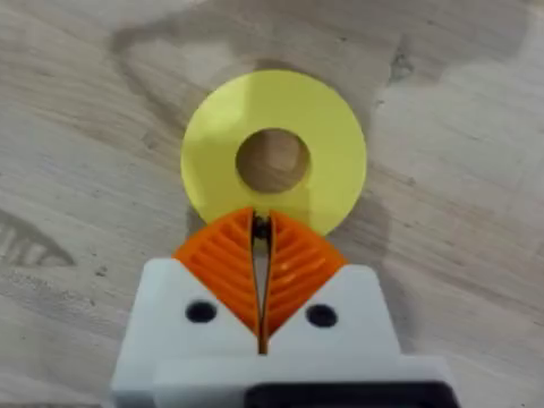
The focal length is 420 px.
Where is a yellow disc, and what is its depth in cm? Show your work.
Location: (270, 100)
Endpoints: (184, 139), (365, 159)
Size in the image = √((365 − 184)² + (159 − 139)²) = 182 px
Real size ≈ 9.0 cm
Depth = focal length × real size ÷ size in the image = 420 × 9.0 ÷ 182 = 20.8 cm
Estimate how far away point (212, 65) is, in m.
0.198
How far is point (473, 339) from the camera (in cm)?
24.5
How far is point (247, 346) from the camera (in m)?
0.124
